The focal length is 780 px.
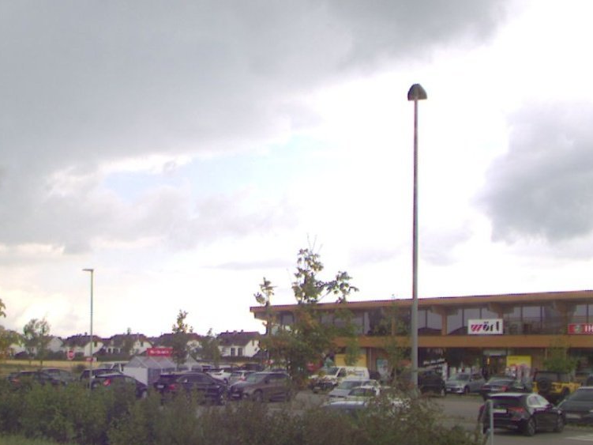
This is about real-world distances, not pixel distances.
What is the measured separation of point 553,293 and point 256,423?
64.3 metres

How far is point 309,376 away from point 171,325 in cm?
3219

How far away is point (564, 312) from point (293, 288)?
63530 millimetres

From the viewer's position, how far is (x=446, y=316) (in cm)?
8093

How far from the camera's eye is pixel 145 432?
14.6m

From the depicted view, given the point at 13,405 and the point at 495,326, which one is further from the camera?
the point at 495,326

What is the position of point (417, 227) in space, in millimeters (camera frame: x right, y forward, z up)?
(2594, 17856, -145)

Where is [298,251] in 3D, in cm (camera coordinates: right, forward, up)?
(2, 1544, -56)

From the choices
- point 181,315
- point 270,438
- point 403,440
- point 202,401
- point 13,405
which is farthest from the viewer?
point 181,315

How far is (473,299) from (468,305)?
3.12 metres

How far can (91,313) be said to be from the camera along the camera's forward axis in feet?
169

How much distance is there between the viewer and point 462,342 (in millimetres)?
69995

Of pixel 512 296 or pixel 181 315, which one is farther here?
pixel 512 296

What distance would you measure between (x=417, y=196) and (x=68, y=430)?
9006 mm

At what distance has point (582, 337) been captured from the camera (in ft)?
210

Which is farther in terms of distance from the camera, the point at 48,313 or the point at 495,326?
the point at 495,326

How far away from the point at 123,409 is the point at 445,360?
193 ft

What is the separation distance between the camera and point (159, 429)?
555 inches

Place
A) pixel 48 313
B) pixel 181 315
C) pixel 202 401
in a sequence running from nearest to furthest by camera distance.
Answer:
1. pixel 202 401
2. pixel 181 315
3. pixel 48 313

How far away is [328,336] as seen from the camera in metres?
14.8

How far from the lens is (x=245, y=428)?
12.0m

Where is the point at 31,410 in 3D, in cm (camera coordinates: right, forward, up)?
(-579, 1611, -392)

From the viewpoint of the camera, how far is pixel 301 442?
12762 millimetres
